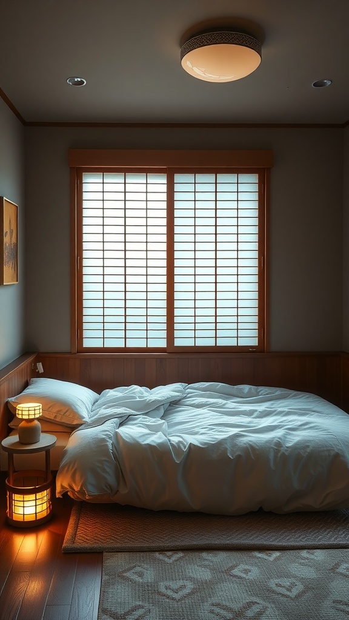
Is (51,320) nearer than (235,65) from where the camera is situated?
No

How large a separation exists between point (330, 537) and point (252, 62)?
2494mm

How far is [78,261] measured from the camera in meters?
4.34

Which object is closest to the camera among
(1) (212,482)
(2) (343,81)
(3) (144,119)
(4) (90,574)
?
(4) (90,574)

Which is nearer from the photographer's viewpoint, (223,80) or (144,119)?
(223,80)

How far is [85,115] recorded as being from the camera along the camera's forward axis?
13.5ft

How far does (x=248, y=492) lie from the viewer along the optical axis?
2750mm

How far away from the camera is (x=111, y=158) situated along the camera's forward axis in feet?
13.9

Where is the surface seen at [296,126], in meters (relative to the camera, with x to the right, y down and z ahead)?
(1.01, -1.52, 4.33)

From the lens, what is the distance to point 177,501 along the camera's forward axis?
108 inches

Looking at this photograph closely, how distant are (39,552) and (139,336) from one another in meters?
2.18

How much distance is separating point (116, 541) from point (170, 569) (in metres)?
0.34

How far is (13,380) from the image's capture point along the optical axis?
3531 mm

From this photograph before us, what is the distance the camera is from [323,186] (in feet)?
14.4

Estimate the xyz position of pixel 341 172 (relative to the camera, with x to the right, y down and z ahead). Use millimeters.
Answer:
(1404, -1154, 4402)

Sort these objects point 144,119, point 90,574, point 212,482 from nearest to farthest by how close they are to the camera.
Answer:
1. point 90,574
2. point 212,482
3. point 144,119

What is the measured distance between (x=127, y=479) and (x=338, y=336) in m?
2.46

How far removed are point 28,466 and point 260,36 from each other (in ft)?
9.22

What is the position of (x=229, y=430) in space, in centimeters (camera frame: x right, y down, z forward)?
(33, 71, 310)

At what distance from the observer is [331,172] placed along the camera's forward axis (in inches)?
173

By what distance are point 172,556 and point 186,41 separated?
8.55 ft

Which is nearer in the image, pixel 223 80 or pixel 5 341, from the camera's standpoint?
pixel 223 80

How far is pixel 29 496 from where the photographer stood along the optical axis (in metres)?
2.71
